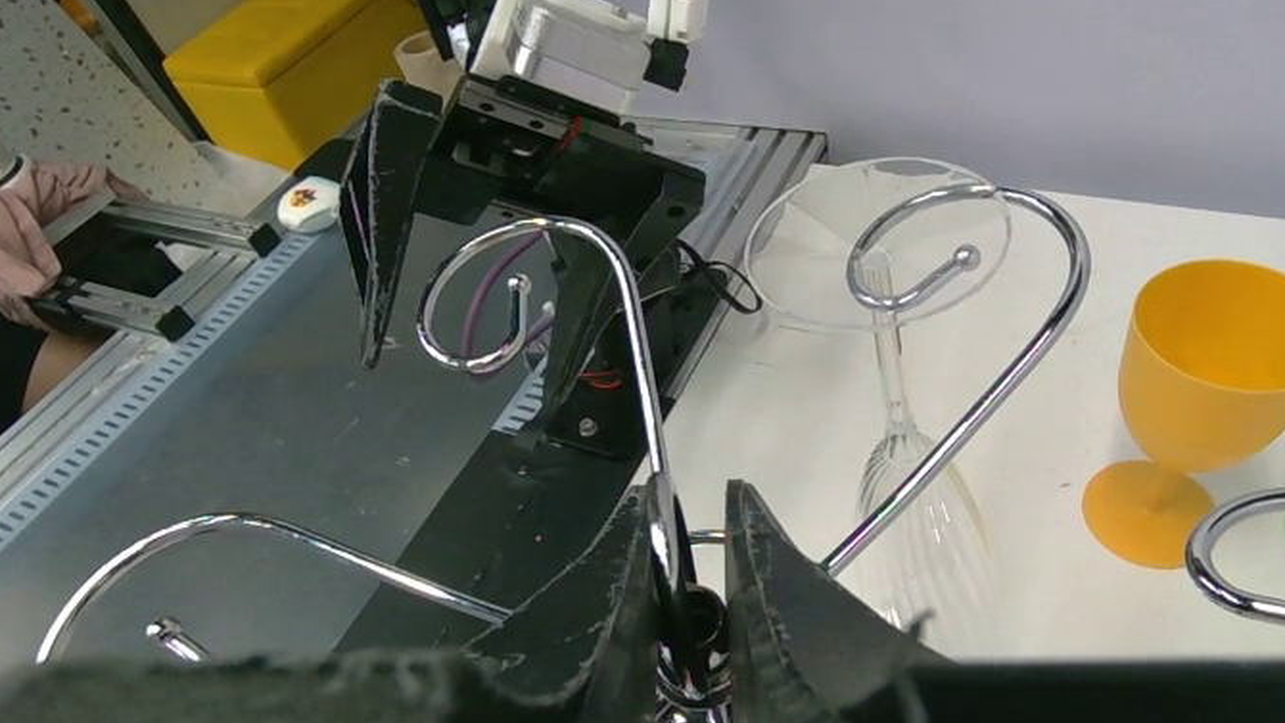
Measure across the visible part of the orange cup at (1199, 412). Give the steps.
Physical size ≈ 7.4 cm
Opposite edges: (1122, 357), (1255, 451)
Size in the image = √((1255 − 1122)² + (451 − 357)²) = 163 px
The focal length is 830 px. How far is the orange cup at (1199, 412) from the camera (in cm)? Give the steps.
Distance = focal length × physical size ÷ size in the image = 830 × 7.4 ÷ 163 = 37.7 cm
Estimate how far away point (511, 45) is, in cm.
28.2
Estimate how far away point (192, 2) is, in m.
2.377
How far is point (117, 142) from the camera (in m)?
2.294
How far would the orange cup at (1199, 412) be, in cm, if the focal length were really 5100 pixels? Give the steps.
Distance = focal length × physical size ÷ size in the image = 5100 × 7.4 ÷ 163 = 231.5 cm
